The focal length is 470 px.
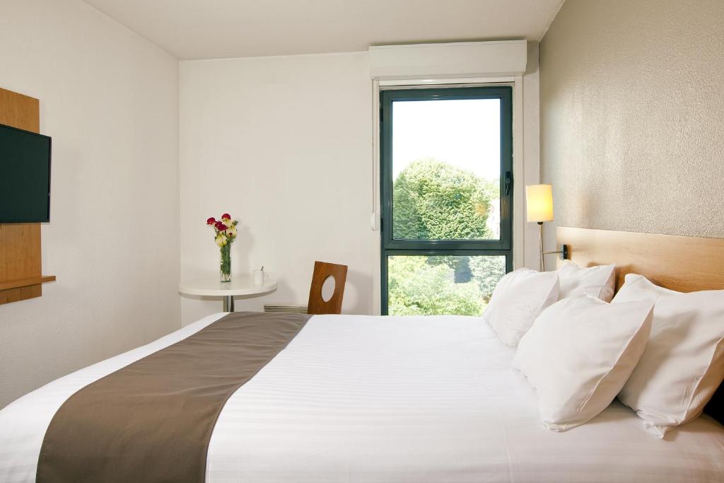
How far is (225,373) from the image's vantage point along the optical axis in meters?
1.64

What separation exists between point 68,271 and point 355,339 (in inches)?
73.6

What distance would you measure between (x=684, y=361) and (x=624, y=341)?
144 millimetres

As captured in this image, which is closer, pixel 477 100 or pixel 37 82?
pixel 37 82

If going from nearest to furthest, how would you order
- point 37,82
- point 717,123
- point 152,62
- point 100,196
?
point 717,123, point 37,82, point 100,196, point 152,62

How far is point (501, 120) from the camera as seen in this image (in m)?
3.75

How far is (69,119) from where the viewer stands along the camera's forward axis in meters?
2.84

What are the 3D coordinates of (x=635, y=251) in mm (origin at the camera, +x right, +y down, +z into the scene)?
(1111, 40, 1923)

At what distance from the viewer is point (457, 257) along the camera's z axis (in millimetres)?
3801

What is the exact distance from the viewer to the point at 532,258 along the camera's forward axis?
3682 millimetres

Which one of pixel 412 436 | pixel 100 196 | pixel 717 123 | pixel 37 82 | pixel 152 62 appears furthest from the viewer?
pixel 152 62

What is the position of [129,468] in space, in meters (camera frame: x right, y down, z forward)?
(-0.60, 0.59, 1.23)

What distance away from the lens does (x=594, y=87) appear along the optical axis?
2.47 metres

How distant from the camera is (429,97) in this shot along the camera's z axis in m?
3.79

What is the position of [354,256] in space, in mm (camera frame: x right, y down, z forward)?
(-61, 121, 3871)

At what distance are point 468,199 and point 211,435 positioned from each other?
2.95 m

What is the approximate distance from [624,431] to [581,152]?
188 centimetres

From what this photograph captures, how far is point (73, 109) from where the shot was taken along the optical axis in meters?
2.86

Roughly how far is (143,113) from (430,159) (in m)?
2.22

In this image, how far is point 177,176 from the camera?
4.00 meters

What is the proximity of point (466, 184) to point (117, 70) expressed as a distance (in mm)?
2674

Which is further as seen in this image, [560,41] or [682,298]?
[560,41]

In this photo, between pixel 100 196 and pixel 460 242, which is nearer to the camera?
pixel 100 196
